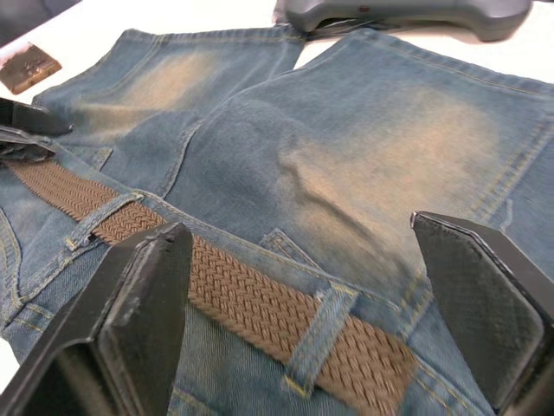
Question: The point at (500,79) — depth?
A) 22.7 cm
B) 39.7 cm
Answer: A) 22.7 cm

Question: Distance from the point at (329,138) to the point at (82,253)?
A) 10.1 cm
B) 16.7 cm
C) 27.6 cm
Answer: B) 16.7 cm

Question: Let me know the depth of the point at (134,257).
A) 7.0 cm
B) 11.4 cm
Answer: A) 7.0 cm

